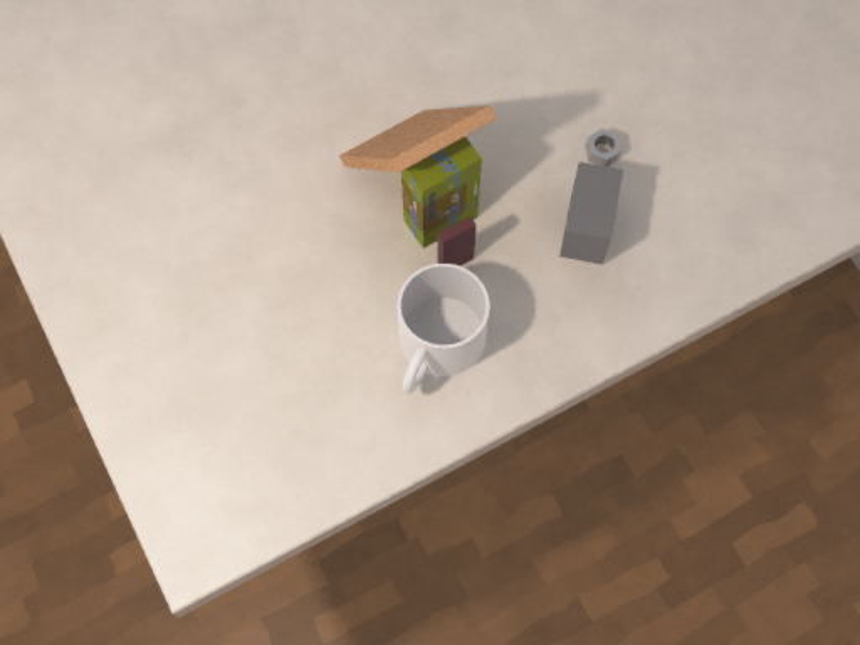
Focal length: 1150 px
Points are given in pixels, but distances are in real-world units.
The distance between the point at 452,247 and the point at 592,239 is 5.2 in.
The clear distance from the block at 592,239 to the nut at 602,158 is 1.3 in.
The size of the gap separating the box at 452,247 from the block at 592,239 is 3.3 in.
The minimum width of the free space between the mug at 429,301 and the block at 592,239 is 4.0 in.
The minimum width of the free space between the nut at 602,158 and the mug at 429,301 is 7.9 in.
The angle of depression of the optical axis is 68 degrees.
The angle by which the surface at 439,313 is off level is 0 degrees.
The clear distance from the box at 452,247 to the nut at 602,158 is 6.3 in.
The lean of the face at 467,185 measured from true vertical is 0 degrees.
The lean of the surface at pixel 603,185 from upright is 90 degrees.
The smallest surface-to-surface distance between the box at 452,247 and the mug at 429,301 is 0.9 in.
